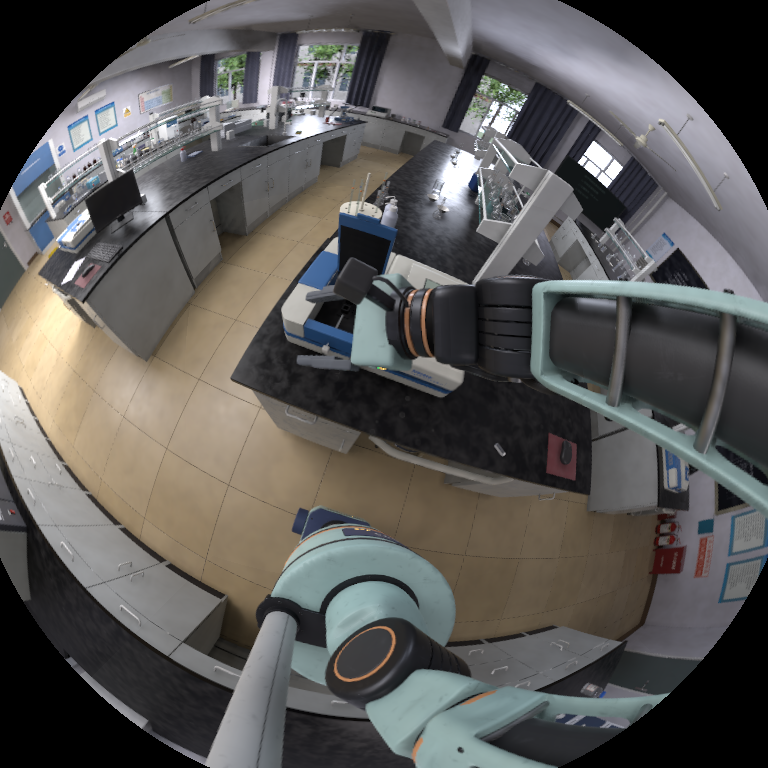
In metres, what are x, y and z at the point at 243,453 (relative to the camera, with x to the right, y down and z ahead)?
(-0.843, 0.417, 1.326)

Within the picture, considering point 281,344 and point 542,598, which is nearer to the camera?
point 281,344

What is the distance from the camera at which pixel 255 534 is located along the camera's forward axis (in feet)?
3.79

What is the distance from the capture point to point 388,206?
105.8cm

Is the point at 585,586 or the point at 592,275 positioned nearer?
the point at 585,586

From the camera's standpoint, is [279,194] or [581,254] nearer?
[279,194]

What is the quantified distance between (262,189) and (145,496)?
2.78 m

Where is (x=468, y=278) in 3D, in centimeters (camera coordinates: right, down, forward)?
(41.9, -52.3, 113.8)

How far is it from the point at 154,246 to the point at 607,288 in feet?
6.69

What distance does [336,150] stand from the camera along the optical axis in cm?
279.3

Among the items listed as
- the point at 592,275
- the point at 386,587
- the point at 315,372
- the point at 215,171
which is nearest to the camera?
the point at 386,587

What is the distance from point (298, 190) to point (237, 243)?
1.23m

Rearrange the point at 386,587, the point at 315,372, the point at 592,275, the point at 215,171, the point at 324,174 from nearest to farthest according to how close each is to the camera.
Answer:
the point at 386,587 → the point at 315,372 → the point at 215,171 → the point at 592,275 → the point at 324,174

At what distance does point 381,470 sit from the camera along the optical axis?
1.49 m

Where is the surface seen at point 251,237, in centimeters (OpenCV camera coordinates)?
(-133.6, -147.7, 202.4)

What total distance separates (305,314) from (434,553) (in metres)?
1.53

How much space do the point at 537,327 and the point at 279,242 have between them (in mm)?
2593

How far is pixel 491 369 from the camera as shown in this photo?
7.14 inches

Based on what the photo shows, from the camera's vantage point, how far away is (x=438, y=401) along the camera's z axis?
82.5 centimetres

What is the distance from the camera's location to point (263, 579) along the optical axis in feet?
3.44

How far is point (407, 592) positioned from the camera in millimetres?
329

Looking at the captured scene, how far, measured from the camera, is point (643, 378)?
0.07 meters

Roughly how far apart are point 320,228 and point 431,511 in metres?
2.74
